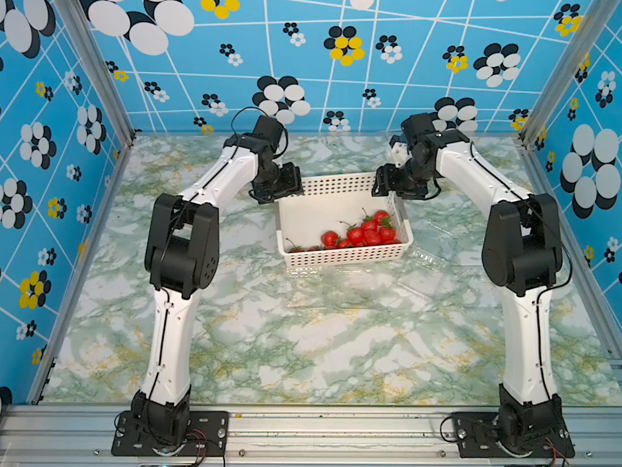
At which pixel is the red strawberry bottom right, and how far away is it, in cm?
(387, 235), 98.5 cm
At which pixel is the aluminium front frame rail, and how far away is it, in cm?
(34, 450), 73.9 cm
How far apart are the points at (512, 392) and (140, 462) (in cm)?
63.6
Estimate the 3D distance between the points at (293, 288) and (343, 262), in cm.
12.7
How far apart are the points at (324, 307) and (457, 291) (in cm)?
29.7
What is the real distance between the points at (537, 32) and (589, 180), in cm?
37.9
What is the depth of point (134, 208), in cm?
107.3
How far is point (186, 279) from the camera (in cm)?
59.3
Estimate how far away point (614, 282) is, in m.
0.93
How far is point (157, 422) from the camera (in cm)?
65.0
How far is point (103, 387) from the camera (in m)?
0.81
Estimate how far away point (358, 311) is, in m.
0.90
